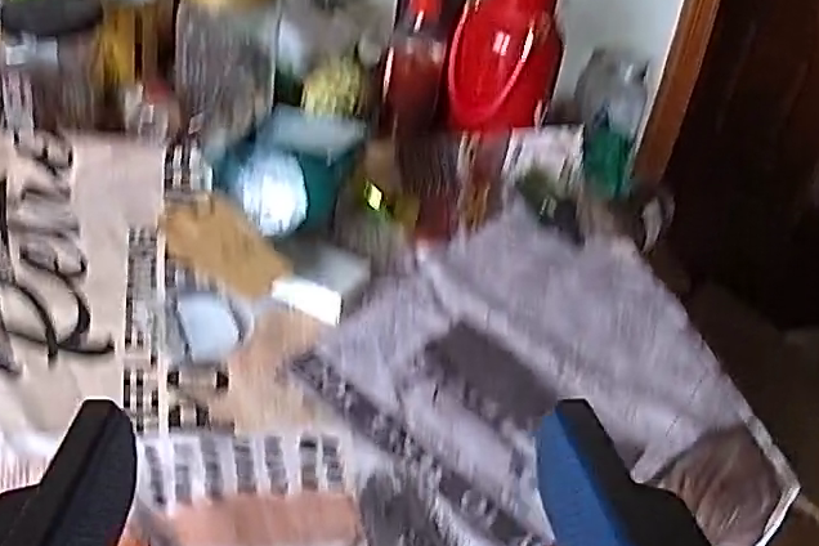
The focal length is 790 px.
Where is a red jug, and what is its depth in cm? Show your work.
Location: (504, 62)
Edge pixels: (451, 43), (562, 43)
Size in pixels = 562 - 451 = 111 px
Physical size: about 10.4 cm
Distance from the camera = focal length * physical size / size in pixels = 790 * 10.4 / 111 = 74.0 cm
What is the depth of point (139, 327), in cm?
52.6
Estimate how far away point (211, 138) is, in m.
0.72
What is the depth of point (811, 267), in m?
1.77
